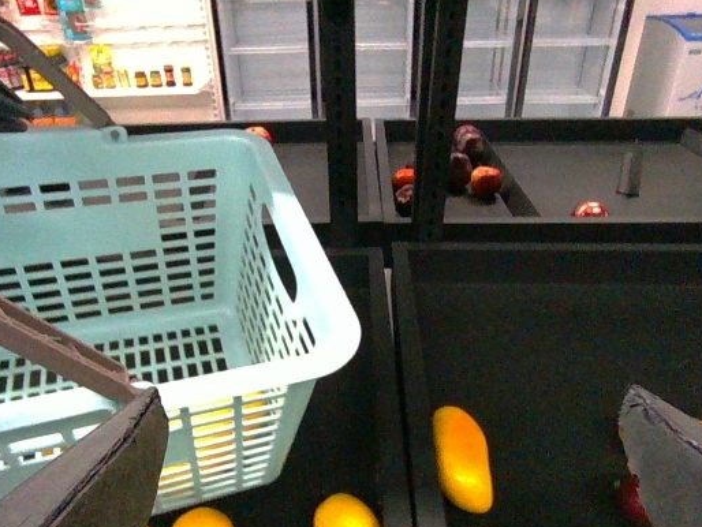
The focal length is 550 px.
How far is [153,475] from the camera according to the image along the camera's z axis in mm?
92

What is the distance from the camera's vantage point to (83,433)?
25.6 centimetres

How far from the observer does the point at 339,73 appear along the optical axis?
0.655 metres

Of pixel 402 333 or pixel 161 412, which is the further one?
pixel 402 333

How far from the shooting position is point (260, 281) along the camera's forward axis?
1.440 feet

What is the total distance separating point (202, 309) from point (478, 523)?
1.127ft

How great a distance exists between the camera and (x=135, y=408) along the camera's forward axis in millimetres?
87

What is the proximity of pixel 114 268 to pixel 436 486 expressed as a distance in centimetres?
36.2

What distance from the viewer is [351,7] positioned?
65.1cm

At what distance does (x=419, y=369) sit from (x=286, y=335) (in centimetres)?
24.3

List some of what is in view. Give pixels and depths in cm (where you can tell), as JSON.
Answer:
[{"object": "basket", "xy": [104, 287], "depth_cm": 50.6}, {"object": "dark tray", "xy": [555, 355]}]

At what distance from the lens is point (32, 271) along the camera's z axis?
479mm

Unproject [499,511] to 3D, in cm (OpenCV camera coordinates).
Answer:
(14.8, 24.8, 53.8)

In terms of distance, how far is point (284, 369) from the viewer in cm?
28.8

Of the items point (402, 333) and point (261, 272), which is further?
point (402, 333)

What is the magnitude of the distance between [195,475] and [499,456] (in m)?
0.346

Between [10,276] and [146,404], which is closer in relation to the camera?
[146,404]

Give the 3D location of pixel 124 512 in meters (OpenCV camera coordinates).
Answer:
(-0.035, 0.039, 0.082)
